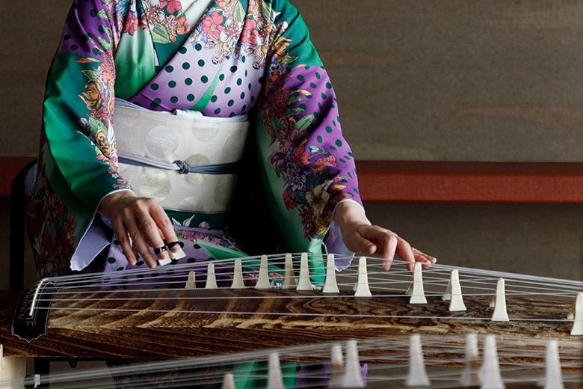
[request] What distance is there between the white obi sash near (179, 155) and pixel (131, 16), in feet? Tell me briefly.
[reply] Approximately 1.1 feet.
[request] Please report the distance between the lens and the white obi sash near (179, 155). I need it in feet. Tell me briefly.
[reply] I'd estimate 6.0 feet.
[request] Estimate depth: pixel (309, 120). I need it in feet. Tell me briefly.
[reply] Maybe 6.1 feet.
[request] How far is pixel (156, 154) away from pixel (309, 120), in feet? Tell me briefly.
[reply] 1.2 feet
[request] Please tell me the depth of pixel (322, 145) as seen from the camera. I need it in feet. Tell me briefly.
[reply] I'd say 6.0 feet.
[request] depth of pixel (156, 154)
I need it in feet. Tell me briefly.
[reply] I'd estimate 5.9 feet.
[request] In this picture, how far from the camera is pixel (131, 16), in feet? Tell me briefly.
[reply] 5.8 feet, roughly.
